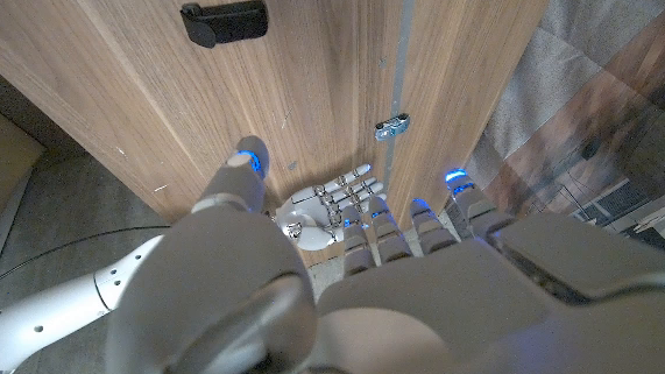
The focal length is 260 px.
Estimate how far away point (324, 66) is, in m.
0.375
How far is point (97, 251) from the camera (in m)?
0.990
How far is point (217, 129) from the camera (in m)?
0.390
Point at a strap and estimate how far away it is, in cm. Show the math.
Location: (225, 22)
Opposite edges: (185, 26), (268, 21)
Size in pixels = √((268 − 185)² + (26 − 21)²) = 83 px
Actual size ≈ 8.7 cm
Depth = focal length × actual size ÷ size in pixels = 260 × 8.7 ÷ 83 = 27.3 cm
